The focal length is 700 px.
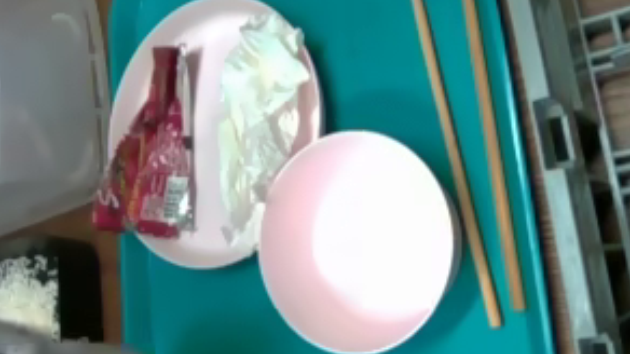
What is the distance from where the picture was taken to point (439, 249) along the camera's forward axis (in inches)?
15.43

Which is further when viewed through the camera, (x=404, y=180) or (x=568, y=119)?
(x=404, y=180)

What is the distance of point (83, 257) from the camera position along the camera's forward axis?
21.52 inches

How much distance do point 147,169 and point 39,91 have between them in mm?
99

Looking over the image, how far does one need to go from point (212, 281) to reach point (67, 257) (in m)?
0.127

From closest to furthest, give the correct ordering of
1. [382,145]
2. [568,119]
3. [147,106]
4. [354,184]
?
[568,119] → [382,145] → [354,184] → [147,106]

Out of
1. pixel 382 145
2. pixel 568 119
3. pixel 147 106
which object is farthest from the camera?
pixel 147 106

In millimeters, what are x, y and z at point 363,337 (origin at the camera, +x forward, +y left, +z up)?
(388, -27, -88)

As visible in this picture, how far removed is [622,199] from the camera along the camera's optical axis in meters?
0.335

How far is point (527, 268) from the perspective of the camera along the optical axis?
14.63 inches

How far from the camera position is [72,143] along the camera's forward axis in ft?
1.756

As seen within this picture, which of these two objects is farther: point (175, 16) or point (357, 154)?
point (175, 16)

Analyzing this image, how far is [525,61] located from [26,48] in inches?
14.74

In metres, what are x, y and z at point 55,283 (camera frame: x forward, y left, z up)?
(0.574, 0.206, -0.084)

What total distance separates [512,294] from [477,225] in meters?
0.041

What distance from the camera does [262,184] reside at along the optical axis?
1.407 ft

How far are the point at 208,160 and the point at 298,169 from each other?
0.112 metres

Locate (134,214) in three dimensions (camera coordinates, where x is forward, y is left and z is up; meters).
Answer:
(0.494, 0.124, -0.025)

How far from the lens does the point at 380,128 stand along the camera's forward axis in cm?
42.5

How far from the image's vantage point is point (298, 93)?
42.6cm

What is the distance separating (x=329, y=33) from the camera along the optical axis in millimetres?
451

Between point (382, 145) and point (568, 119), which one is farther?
point (382, 145)

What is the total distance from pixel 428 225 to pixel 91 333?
28.3 centimetres
